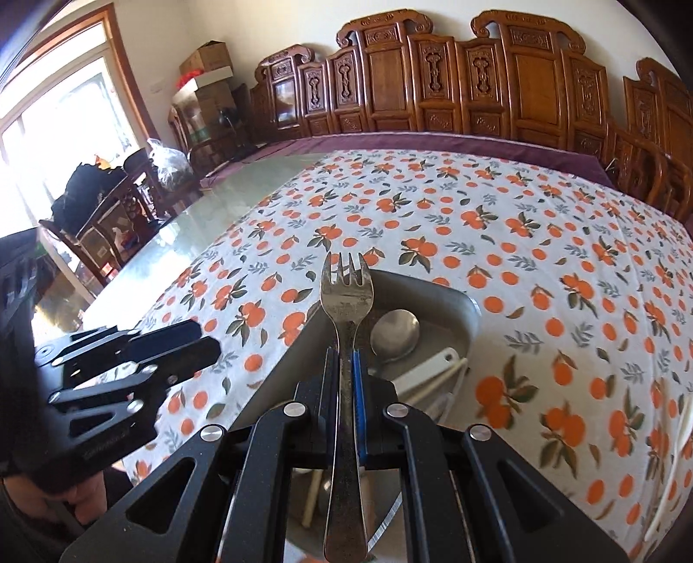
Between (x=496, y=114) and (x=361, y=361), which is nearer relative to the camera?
(x=361, y=361)

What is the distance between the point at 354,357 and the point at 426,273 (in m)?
0.198

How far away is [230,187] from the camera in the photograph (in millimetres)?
705

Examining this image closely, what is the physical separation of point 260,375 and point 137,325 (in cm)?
29.9

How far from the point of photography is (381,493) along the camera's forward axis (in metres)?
0.151

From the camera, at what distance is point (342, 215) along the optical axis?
413 millimetres

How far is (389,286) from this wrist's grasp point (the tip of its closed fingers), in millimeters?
117

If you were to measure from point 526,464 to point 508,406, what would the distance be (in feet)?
0.493

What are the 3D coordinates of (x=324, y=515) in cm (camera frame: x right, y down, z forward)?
(-1.5, 16.3, 14.4)

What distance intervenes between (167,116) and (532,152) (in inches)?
91.69

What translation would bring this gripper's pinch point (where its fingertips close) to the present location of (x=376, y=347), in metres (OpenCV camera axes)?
(0.026, 0.012, 0.098)

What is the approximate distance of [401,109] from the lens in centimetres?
103.9

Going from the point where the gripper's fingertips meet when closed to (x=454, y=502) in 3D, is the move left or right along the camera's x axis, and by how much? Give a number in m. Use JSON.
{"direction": "right", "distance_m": 0.023}

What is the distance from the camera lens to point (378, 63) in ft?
3.092

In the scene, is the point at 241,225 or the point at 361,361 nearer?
the point at 361,361

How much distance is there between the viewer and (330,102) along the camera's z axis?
121.0cm

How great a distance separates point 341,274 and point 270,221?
360 mm

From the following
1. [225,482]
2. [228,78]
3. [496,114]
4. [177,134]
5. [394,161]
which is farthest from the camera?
[177,134]

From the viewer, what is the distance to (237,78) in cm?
140.4

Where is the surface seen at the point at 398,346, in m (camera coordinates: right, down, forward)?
(0.045, 0.046, 0.219)

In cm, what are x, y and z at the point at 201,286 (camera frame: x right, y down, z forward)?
(-22.8, -1.0, 38.1)

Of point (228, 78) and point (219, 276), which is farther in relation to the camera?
point (228, 78)

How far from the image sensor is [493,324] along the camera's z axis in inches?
8.73

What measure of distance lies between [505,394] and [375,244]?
23.7cm

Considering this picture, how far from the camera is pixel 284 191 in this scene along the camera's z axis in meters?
0.547

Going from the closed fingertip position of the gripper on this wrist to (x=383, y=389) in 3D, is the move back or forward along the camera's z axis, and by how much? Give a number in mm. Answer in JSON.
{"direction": "back", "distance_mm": 35}

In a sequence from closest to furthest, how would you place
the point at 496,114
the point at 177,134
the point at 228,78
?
1. the point at 496,114
2. the point at 228,78
3. the point at 177,134
